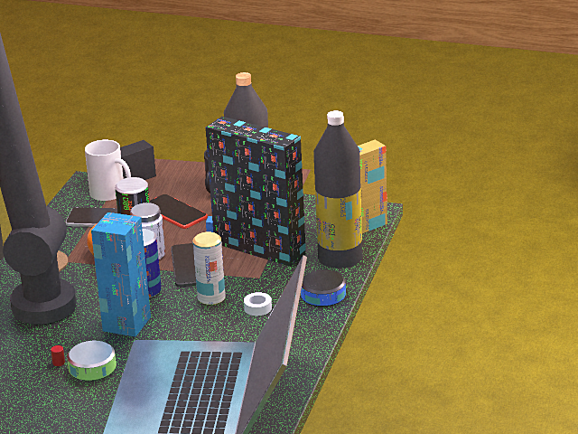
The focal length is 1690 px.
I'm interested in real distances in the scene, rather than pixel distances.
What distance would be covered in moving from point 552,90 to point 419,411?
5.938 ft

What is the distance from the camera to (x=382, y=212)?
3.407 metres

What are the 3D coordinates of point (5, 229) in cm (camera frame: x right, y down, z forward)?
(-80.5, 3.5, 479.4)

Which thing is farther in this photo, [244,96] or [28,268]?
[244,96]

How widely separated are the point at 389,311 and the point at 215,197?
3.642 ft

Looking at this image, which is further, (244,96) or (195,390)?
(244,96)

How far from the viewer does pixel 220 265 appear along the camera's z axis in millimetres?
3155

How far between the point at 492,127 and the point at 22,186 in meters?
2.463

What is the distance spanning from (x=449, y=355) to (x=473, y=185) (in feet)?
2.904

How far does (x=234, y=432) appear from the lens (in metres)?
2.812

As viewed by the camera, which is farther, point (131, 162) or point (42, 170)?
point (42, 170)

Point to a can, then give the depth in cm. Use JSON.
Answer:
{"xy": [209, 268], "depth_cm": 314.3}

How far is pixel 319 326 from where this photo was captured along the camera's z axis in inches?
122.27

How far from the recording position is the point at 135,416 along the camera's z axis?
286.5cm

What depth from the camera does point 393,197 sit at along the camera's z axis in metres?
4.857

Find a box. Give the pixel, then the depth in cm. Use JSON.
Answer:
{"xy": [256, 190], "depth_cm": 325.9}

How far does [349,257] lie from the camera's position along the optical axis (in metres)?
3.278

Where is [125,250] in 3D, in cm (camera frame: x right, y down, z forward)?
(-29.1, 5.9, 301.2)

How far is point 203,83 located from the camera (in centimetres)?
560.4
